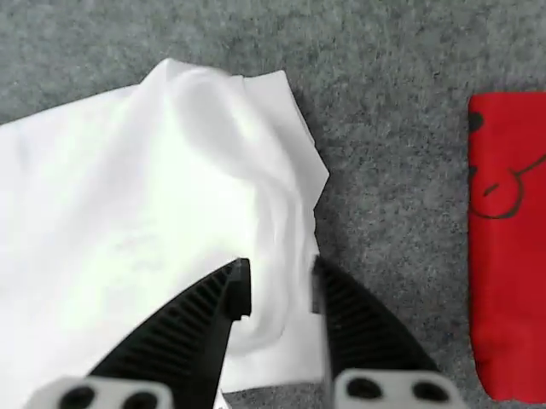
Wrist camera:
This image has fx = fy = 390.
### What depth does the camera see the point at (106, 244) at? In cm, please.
I'd estimate 17 centimeters.

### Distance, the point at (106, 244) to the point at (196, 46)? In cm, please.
It comes to 10 centimeters.

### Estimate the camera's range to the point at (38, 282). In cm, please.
Roughly 18 centimeters from the viewpoint.

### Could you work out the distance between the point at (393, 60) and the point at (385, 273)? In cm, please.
My estimate is 10 centimeters.

